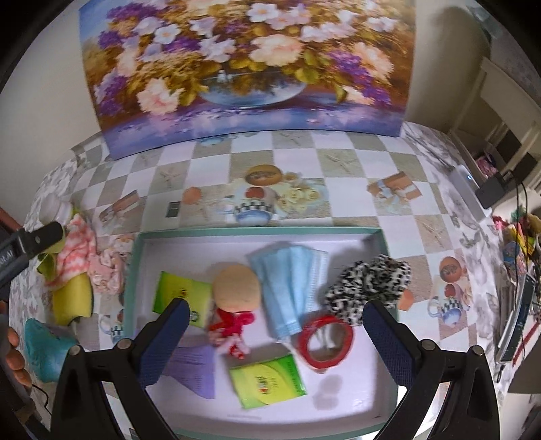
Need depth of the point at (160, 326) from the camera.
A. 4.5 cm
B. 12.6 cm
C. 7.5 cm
C. 7.5 cm
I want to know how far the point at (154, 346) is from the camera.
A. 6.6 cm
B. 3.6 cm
A. 6.6 cm
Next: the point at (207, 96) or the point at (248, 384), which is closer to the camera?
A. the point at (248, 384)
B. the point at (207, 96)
A. the point at (248, 384)
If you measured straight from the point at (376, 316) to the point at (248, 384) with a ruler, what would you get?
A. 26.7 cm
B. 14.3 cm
B. 14.3 cm
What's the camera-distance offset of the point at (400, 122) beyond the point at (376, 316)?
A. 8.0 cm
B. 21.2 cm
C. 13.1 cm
B. 21.2 cm
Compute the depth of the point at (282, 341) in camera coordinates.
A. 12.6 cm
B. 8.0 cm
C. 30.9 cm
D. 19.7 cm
D. 19.7 cm
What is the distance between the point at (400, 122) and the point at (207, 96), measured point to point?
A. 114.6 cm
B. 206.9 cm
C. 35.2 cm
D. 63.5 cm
C. 35.2 cm
